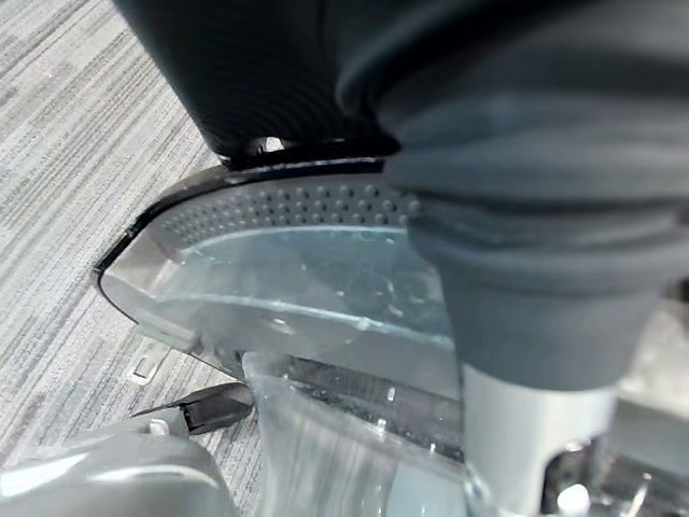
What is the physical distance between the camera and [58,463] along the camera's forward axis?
0.16m

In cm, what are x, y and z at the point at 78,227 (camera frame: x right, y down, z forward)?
(-42.1, -7.7, 51.8)

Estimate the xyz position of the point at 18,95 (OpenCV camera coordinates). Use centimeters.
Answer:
(-52.7, -28.9, 52.2)

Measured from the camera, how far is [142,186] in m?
0.57

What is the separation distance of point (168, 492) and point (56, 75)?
715 millimetres

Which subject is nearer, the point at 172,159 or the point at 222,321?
the point at 222,321

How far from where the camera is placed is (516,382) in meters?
0.07

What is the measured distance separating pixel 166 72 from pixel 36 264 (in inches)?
23.06

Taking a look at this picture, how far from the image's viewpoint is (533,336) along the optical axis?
0.201 ft

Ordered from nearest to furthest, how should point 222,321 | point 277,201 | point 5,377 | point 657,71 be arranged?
1. point 657,71
2. point 277,201
3. point 222,321
4. point 5,377

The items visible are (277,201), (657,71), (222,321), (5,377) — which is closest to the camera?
(657,71)

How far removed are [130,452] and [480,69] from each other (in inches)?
8.01

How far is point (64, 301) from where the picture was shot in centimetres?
49.1

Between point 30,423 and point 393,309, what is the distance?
0.58 metres

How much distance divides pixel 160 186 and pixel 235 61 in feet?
1.98

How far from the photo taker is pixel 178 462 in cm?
15.9

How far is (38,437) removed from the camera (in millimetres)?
448

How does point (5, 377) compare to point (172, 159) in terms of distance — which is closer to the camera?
point (5, 377)

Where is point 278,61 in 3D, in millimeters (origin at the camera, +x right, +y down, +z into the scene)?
(-14, -42, 66)

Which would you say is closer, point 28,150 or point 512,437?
point 512,437

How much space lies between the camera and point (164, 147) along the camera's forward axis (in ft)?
1.95

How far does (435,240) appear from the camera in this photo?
0.07 m
